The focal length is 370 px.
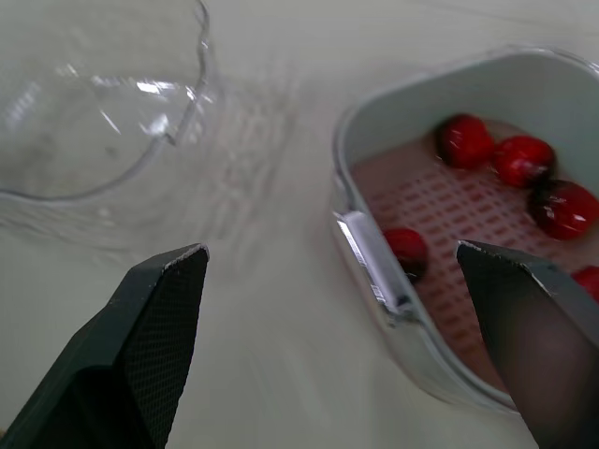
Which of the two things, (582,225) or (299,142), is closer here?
(582,225)

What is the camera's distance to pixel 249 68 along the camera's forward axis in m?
0.264

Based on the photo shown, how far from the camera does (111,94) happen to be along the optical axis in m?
0.259

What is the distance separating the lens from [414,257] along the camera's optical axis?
18.7cm

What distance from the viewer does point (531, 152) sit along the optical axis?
7.65 inches

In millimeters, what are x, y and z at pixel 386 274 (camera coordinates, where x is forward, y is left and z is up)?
(130, -31, -18)

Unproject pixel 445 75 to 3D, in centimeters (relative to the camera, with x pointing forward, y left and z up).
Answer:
(16.4, -6.6, 6.7)

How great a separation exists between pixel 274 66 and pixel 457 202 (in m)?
0.159

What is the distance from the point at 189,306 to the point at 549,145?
206 mm

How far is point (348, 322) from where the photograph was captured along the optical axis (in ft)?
0.634

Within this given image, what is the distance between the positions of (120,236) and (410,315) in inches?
6.64

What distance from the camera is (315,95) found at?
0.839 feet

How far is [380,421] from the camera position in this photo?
0.174m

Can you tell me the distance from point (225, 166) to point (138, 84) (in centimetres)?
9.7

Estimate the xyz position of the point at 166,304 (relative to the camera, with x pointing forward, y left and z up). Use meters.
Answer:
(0.070, 0.025, -0.015)

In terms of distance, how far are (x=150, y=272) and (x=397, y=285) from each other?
0.281ft

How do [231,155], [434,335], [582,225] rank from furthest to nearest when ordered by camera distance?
1. [231,155]
2. [582,225]
3. [434,335]

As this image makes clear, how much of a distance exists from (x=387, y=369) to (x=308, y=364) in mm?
40

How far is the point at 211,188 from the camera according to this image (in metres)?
0.227

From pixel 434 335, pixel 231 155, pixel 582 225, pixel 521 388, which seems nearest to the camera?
pixel 521 388

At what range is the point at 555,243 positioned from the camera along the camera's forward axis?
192 mm

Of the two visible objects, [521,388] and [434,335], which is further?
[434,335]

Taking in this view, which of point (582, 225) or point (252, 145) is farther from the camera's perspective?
point (252, 145)
